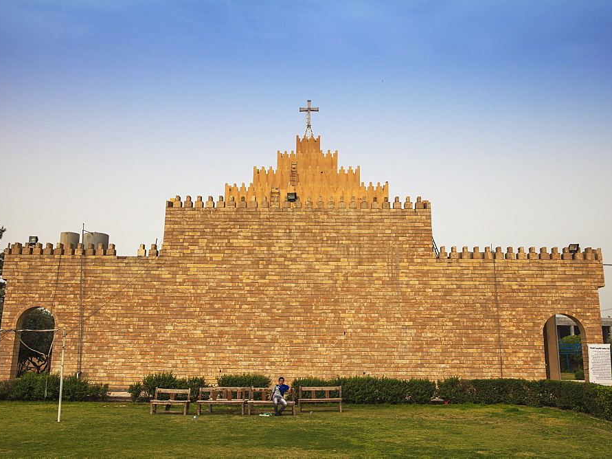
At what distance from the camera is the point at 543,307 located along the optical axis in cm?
1919

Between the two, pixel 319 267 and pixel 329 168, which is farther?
pixel 329 168

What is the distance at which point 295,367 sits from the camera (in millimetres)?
18591

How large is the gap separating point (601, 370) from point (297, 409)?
10.4 metres

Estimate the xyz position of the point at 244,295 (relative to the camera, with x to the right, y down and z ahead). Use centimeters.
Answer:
(-222, 238, 1927)

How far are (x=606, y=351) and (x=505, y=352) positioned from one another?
3164 millimetres

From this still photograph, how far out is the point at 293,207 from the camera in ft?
66.2

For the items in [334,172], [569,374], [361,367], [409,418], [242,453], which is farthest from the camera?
[569,374]

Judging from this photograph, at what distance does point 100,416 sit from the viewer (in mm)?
13537

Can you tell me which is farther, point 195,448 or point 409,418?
point 409,418

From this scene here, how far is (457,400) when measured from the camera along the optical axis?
55.6ft

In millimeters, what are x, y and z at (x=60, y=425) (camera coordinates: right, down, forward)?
(-5634, 4493, 12111)

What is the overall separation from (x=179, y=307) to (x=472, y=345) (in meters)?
10.5

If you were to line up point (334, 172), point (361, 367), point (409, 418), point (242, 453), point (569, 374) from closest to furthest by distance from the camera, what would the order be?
1. point (242, 453)
2. point (409, 418)
3. point (361, 367)
4. point (334, 172)
5. point (569, 374)

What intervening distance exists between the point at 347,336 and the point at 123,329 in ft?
26.3

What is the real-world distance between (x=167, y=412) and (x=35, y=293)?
8.40 meters

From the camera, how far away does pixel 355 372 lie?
60.8 ft

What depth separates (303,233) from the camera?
19844 mm

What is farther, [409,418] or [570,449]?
[409,418]

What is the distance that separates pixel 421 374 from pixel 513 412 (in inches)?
151

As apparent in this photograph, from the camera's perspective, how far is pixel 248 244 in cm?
1976

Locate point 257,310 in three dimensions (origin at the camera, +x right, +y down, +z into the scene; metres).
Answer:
(-1.76, 2.93, 19.11)

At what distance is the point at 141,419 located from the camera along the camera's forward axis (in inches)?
521
